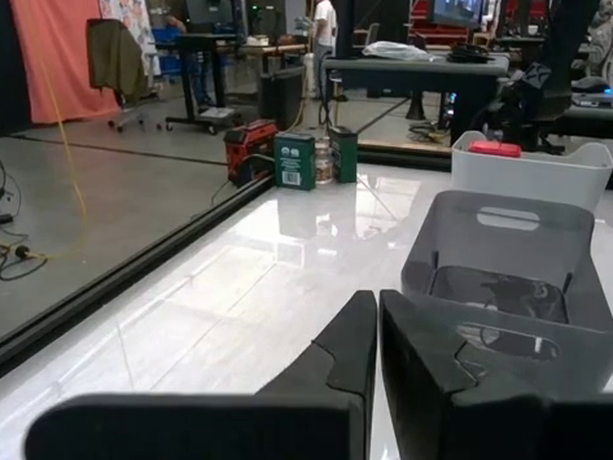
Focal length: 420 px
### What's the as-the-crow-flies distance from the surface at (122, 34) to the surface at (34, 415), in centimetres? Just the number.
373.5

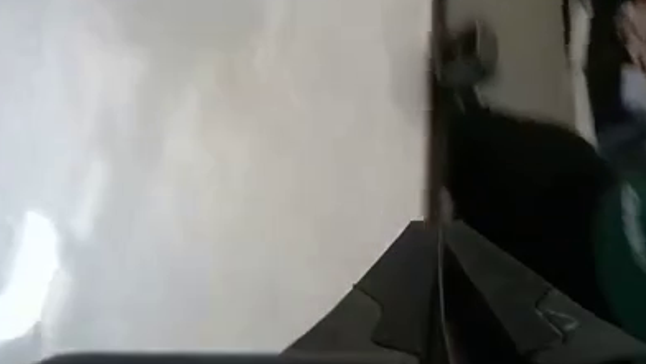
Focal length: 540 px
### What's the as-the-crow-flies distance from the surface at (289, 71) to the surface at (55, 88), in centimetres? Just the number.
13.6

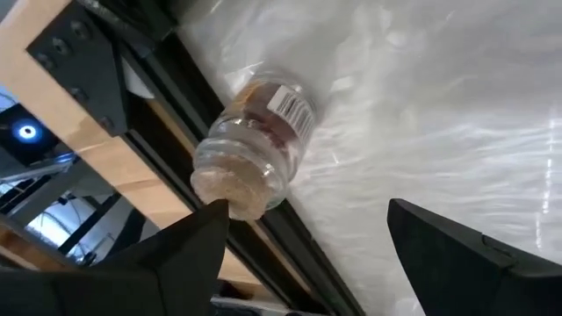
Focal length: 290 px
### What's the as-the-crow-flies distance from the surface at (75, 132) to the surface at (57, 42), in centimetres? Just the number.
12.9

